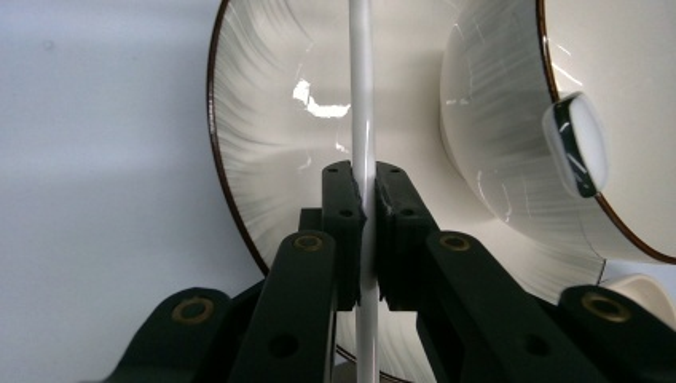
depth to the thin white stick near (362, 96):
10.4cm.
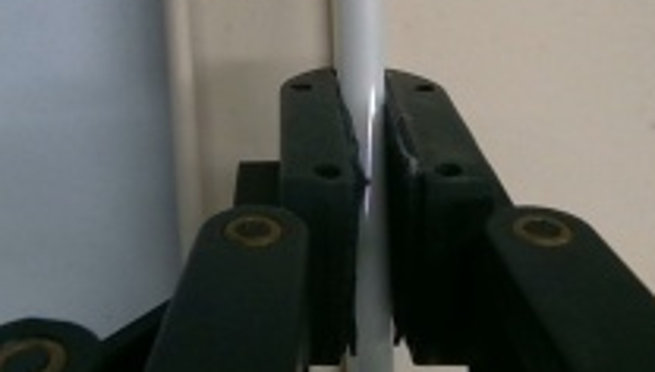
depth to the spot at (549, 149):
14.8cm.
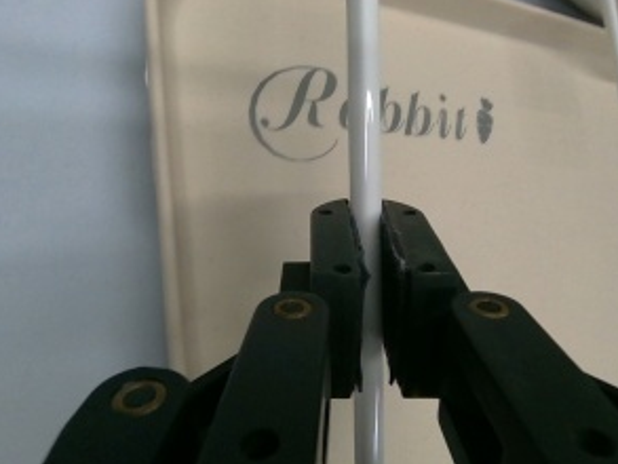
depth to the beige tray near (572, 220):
18.7cm.
